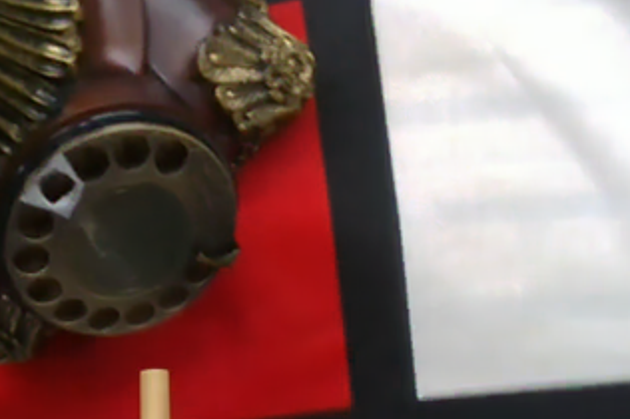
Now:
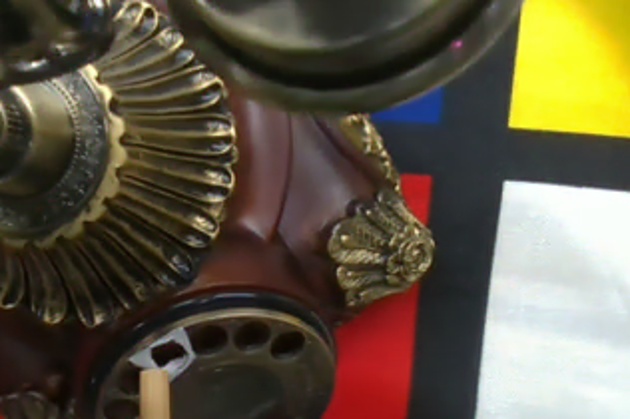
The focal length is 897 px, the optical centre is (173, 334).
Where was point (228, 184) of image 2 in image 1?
[72, 7]
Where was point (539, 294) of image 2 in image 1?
[430, 88]
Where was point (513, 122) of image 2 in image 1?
out of view
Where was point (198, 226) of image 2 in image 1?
[52, 55]
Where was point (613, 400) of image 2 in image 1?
[528, 173]
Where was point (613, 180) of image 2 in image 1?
out of view
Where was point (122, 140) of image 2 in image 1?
out of view
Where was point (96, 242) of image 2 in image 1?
out of view
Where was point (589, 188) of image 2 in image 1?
out of view
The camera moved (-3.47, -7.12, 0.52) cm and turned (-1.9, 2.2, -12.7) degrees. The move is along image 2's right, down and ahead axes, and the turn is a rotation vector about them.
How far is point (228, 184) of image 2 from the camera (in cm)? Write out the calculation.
In image 1: (72, 7)
Lens distortion: small
Without the rotation = (72, 7) rotated by (1.9, -2.2, 12.7) degrees = (115, -46)
Disparity in y = -46 - 184 = -230 px
Pixels from centre = -46 - 334 = -380 px
Depth = (focal length · move down - pixels from centre · move ahead) / disparity = (897 · (-7.12) - (-380) · 0.52) / (-230) = (-6386.64 - (-197.6)) / (-230) = -6189.04 / (-230) = 26.9 cm
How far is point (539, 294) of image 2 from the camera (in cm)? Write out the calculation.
In image 1: (430, 88)
Lens distortion: small
Without the rotation = (430, 88) rotated by (1.9, -2.2, 12.7) degrees = (446, 118)
Disparity in y = 118 - 294 = -176 px
Pixels from centre = 118 - 334 = -216 px
Depth = (focal length · move down - pixels from centre · move ahead) / disparity = (897 · (-7.12) - (-216) · 0.52) / (-176) = (-6386.64 - (-112.32)) / (-176) = -6274.32 / (-176) = 35.6 cm
